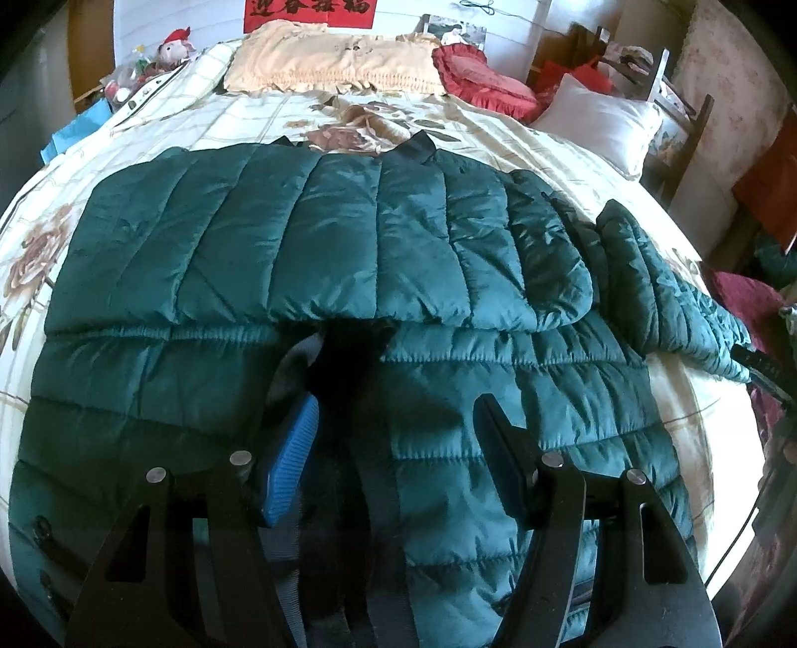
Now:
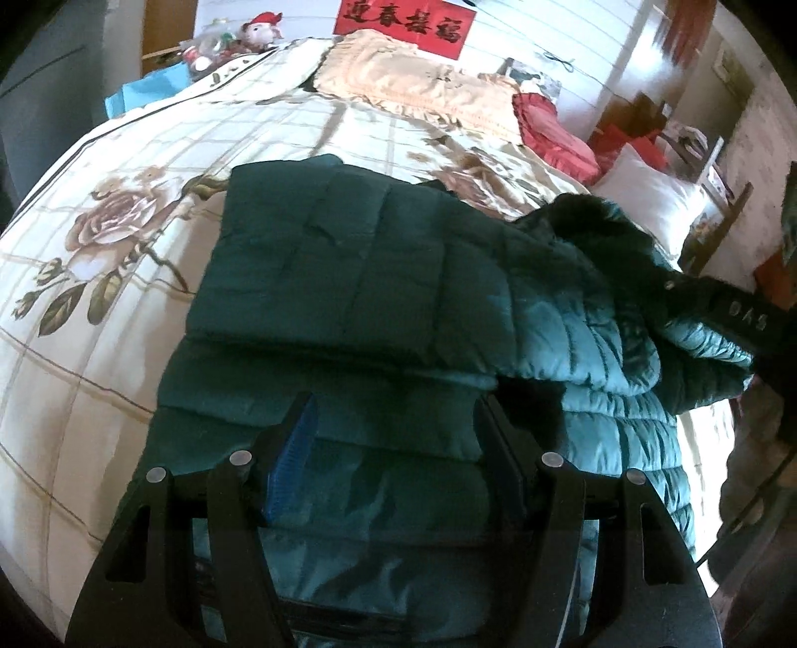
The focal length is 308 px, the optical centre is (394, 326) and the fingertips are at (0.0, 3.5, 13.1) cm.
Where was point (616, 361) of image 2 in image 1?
[511, 284]
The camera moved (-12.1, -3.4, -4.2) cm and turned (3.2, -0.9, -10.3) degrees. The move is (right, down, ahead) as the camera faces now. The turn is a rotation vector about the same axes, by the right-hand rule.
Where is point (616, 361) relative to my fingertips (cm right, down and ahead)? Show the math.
Same point in image 1: (511, 284)
Lens distortion: too large to triangulate
Depth by eye ≈ 21.1 cm
Right of the camera ≈ 19.0 cm
Down from the camera ≈ 3.0 cm
From the fingertips = (right, down, depth) - fingertips = (19.0, 3.0, 21.1) - (0.0, 3.5, 13.1) = (19.0, -0.5, 8.0) cm
If I closed now, would that point be between the fingertips? no
